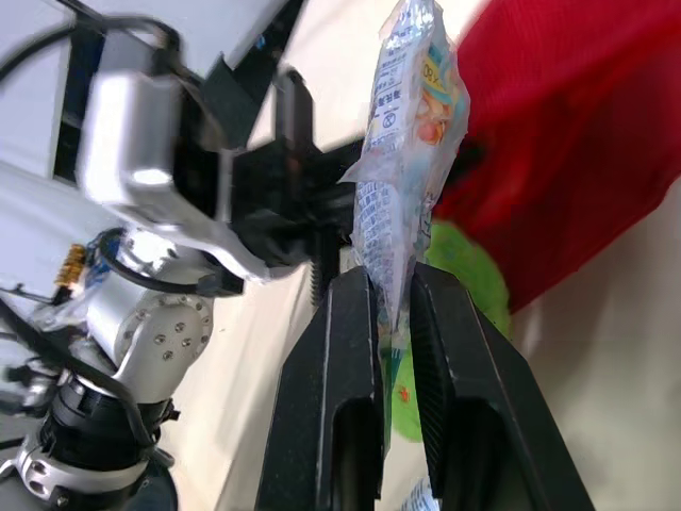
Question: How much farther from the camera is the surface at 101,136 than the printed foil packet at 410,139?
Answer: It's 2.8 cm farther away.

